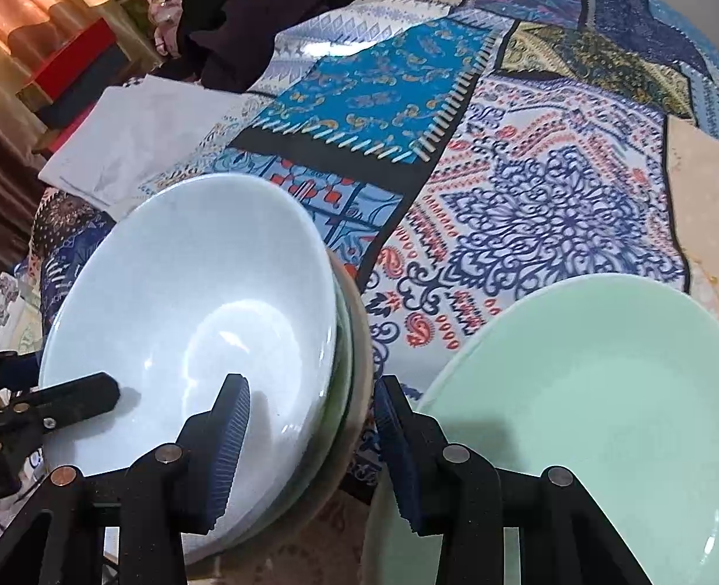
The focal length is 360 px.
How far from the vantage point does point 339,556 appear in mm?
111

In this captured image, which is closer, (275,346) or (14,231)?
(275,346)

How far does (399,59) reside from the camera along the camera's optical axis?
0.293 meters

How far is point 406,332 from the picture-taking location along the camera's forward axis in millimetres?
160

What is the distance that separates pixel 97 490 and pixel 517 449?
12.9 centimetres

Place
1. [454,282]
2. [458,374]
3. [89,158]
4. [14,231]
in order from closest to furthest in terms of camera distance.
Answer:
[458,374], [454,282], [89,158], [14,231]

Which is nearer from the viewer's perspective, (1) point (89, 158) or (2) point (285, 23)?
(2) point (285, 23)

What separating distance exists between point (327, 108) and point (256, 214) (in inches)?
6.97

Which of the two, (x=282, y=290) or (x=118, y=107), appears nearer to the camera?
(x=282, y=290)

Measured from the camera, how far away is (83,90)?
0.588 metres

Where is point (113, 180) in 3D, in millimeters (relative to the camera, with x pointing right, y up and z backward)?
(-402, 192, -478)

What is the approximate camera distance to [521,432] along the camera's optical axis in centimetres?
11.5

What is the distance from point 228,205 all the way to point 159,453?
0.092m

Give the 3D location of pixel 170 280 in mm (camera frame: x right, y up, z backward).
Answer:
(-83, 5, -143)

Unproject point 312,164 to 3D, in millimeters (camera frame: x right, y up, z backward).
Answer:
(-30, 84, -225)

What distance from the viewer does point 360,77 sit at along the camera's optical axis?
0.276 m

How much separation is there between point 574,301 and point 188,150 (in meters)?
0.514

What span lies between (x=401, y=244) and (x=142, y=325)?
133 millimetres

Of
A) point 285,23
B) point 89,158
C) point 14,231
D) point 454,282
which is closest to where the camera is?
point 454,282

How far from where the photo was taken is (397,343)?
0.158 metres

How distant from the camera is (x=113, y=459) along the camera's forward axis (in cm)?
11.3

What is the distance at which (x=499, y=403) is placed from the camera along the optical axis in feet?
0.377

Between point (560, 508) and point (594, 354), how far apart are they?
8.2cm
